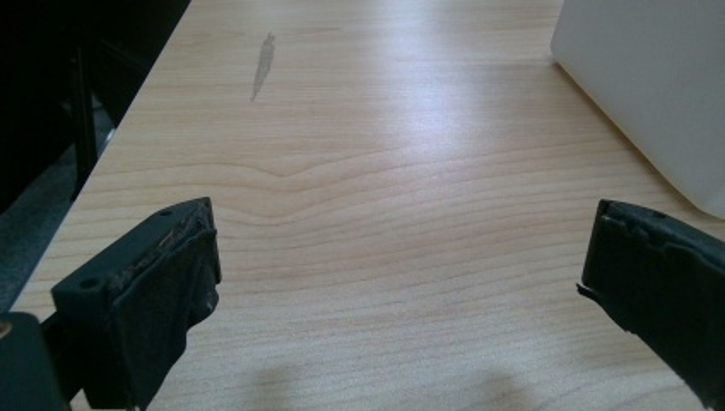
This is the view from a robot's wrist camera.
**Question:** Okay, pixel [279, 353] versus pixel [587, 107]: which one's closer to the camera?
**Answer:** pixel [279, 353]

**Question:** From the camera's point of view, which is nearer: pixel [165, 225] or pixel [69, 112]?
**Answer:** pixel [165, 225]

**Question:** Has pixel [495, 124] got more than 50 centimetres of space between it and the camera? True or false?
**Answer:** false

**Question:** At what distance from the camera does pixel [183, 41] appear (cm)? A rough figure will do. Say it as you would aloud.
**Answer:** twenty-seven centimetres

